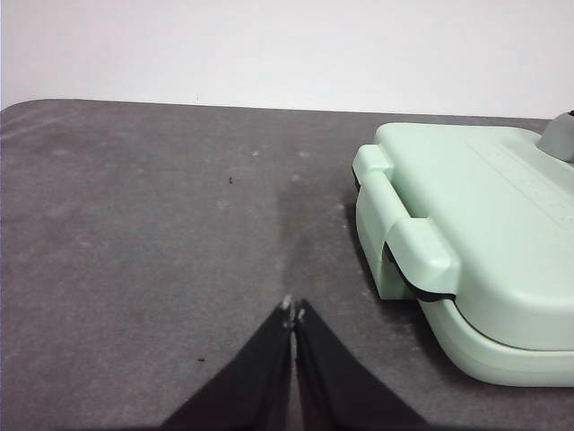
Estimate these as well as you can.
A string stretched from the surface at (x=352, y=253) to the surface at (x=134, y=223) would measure 200 millimeters.
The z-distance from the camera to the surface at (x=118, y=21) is 607 millimeters.
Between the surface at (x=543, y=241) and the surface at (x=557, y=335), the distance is 56 millimeters.
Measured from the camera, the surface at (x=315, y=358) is 85 millimeters away.
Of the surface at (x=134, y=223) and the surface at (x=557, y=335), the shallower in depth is the surface at (x=557, y=335).
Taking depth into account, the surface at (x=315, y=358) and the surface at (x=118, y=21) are 666 millimeters apart.
